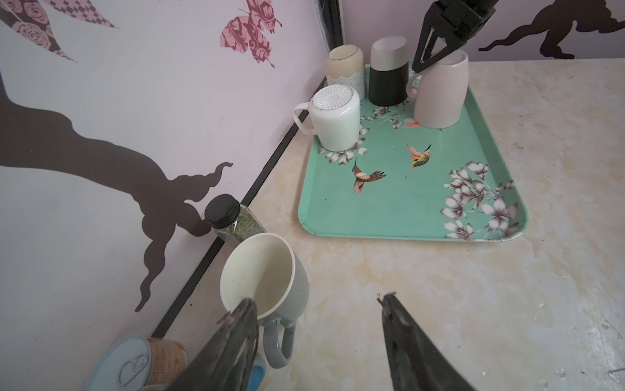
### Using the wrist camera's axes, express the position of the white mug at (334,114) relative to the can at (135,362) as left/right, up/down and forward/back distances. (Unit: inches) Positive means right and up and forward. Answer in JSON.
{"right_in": 9.0, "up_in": 11.5, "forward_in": 4.9}

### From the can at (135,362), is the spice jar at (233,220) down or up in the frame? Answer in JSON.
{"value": "up"}

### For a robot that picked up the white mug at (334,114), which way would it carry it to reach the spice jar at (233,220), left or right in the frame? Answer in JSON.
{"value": "left"}

